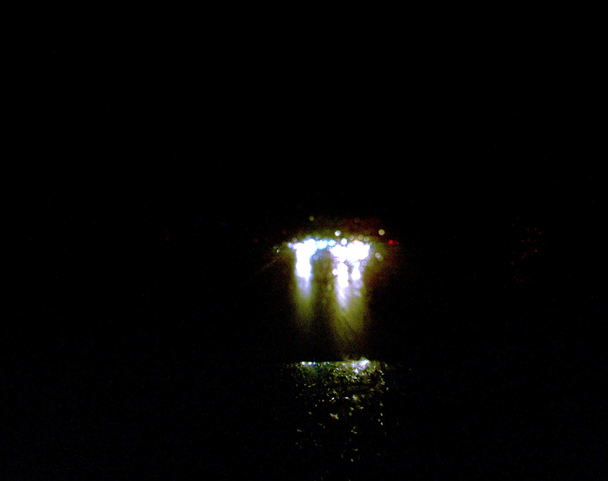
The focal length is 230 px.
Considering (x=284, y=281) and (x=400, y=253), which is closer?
(x=284, y=281)

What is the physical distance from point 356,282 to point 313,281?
1713mm

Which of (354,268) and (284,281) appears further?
(354,268)

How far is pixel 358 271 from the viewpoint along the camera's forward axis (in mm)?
13227

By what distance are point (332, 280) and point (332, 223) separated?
23.9ft

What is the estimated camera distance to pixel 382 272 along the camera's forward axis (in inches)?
514

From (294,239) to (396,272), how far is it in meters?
66.8

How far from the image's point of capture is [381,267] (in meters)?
15.3

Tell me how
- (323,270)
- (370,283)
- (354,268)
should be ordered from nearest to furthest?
(370,283), (323,270), (354,268)

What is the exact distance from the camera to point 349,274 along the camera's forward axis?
11902 mm

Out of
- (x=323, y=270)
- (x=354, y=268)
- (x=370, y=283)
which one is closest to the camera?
(x=370, y=283)

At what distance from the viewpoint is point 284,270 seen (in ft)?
43.8

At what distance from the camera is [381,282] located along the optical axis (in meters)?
9.45

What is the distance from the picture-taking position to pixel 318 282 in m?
9.38

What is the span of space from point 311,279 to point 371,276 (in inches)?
131

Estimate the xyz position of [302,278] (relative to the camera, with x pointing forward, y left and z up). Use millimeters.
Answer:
(10399, 87, -1658)

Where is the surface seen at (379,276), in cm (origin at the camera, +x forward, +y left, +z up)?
(1123, -358, -171)

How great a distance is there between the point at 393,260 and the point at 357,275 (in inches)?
481

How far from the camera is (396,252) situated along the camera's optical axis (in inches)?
1013

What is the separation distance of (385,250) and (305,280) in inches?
870

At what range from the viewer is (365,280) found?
10.1 metres

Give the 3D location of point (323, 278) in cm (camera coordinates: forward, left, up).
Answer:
(1040, -88, -166)
